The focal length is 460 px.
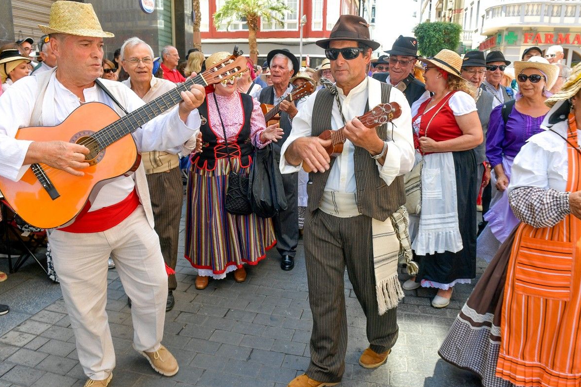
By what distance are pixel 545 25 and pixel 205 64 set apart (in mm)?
32894

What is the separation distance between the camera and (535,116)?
4311 millimetres

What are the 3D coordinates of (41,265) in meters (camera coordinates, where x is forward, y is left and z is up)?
(4.63, 2.52, -0.73)

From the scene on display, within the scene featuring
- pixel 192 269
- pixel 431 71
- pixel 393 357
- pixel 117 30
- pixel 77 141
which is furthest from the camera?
pixel 117 30

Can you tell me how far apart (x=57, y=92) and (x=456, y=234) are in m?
3.37

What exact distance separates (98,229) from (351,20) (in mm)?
2020

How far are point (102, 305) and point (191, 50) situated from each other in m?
7.37

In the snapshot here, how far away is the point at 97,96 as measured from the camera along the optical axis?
2889 mm

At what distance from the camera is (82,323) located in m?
2.86

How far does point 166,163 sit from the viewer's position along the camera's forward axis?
411cm

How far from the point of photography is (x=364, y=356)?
328 centimetres

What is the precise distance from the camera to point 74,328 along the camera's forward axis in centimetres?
291

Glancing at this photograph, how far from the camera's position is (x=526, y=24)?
3035 cm

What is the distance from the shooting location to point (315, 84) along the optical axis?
5.52 m

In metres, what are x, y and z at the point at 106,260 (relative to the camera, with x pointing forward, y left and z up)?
(2.96, 1.19, -0.43)

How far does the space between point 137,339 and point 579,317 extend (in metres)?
2.75

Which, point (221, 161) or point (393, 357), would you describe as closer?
point (393, 357)

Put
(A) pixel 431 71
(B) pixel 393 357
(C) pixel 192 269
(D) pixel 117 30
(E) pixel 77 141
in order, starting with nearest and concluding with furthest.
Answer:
(E) pixel 77 141 → (B) pixel 393 357 → (A) pixel 431 71 → (C) pixel 192 269 → (D) pixel 117 30

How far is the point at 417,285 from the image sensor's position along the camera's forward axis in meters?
4.58

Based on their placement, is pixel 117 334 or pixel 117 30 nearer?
pixel 117 334

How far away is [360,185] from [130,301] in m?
2.55

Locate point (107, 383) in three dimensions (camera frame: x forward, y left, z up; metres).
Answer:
(3.01, 1.20, -1.25)

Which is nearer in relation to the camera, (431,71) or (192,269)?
(431,71)
